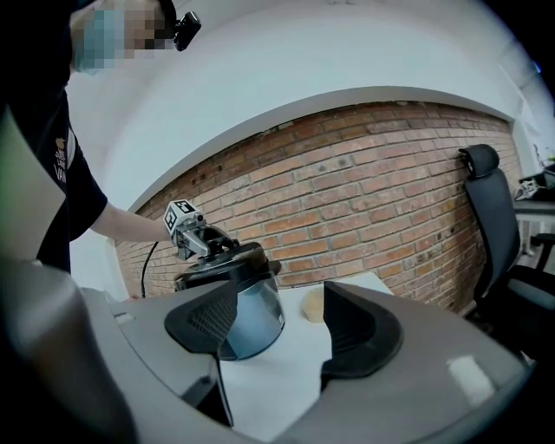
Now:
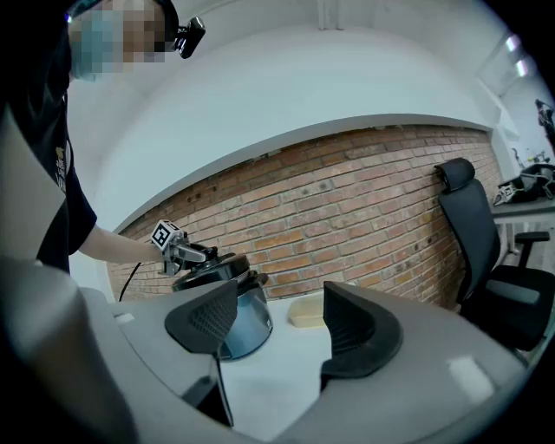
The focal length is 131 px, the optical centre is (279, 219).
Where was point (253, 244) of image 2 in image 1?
[263, 227]
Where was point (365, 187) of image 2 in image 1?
[388, 166]
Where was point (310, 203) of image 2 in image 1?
[327, 181]
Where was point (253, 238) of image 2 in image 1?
[263, 220]
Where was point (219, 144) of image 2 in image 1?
[224, 117]
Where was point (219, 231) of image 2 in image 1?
[226, 214]
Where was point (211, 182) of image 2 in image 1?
[216, 161]
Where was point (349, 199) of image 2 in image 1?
[371, 178]
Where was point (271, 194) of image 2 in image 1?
[283, 171]
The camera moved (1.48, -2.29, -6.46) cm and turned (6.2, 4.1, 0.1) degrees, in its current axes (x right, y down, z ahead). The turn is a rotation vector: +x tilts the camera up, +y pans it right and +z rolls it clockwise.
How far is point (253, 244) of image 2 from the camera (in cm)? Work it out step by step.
In image 1: (263, 227)
Lens distortion: small
With the camera's turn undone = (263, 227) rotated by (-6.2, -4.1, -0.1) degrees = (253, 242)
Shift in y = 242 - 244 = -2 px, too small to triangulate
Depth by eye ≈ 60.7 cm
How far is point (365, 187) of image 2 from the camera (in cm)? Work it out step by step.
In image 1: (388, 166)
Lens distortion: too large to triangulate
Depth by eye ≈ 53.7 cm
